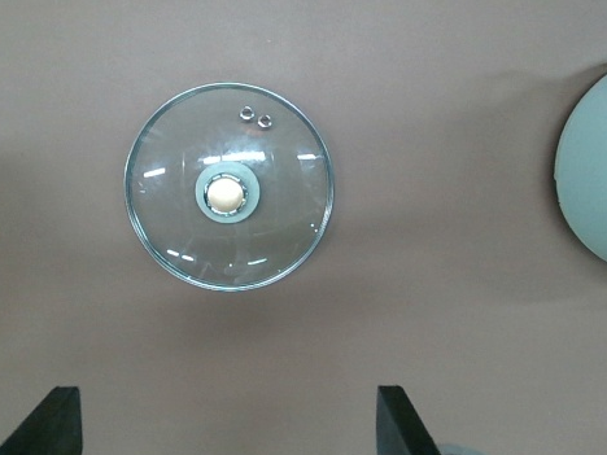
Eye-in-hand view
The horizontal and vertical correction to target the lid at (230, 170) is three centimetres left and seven centimetres up.
